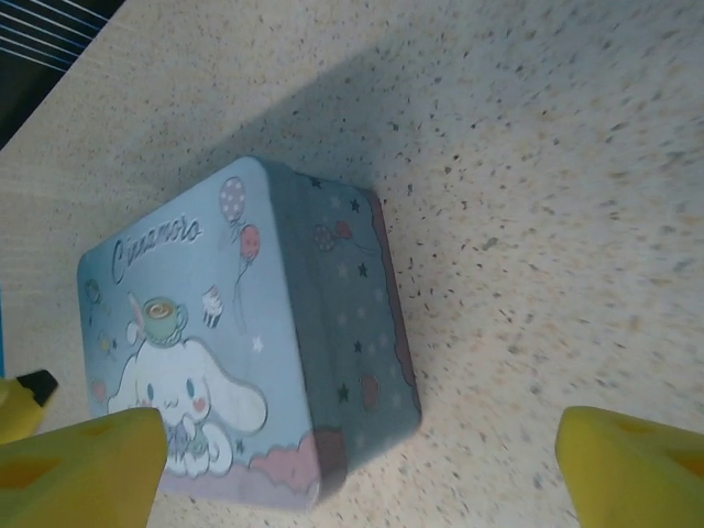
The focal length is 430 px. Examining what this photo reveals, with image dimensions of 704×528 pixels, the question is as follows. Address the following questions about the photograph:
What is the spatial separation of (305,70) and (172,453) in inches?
8.26

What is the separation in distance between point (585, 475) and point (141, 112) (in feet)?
1.298

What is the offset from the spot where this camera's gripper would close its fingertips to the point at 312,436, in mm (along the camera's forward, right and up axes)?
(48, -15, -21)

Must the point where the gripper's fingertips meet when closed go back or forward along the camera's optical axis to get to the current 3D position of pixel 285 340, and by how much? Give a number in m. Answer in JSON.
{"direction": "forward", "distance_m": 0.055}

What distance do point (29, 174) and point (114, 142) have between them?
0.240 meters

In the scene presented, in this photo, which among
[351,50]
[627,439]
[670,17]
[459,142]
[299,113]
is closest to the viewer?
[627,439]

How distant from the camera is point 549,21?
16.5 centimetres

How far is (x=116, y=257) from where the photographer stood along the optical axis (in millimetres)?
222

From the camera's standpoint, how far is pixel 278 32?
0.258m

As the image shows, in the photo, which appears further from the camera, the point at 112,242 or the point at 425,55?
the point at 112,242

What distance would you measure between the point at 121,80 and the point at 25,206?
0.277 meters

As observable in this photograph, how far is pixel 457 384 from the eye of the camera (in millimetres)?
189

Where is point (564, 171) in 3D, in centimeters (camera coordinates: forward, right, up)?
(16.2, 8.0, 3.7)

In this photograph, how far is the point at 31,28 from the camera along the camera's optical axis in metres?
0.422

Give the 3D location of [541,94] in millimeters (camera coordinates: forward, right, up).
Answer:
(167, 74, 68)

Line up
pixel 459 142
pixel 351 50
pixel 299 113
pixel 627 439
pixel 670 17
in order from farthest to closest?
pixel 299 113
pixel 351 50
pixel 459 142
pixel 670 17
pixel 627 439

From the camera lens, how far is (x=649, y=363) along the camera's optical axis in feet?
0.479

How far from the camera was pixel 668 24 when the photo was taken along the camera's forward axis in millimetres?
143

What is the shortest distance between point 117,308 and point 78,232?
278 millimetres

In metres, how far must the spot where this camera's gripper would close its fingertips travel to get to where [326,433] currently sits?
0.058

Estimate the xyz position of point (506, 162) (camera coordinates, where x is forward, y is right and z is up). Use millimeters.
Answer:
(176, 63, 43)

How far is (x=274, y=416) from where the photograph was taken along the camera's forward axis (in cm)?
15.0

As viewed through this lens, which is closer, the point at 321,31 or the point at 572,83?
the point at 572,83

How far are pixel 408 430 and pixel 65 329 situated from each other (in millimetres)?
435

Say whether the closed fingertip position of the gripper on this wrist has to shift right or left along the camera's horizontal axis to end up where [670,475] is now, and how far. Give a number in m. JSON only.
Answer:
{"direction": "right", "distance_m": 0.045}

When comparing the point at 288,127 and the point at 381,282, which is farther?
the point at 288,127

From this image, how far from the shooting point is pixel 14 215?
570 millimetres
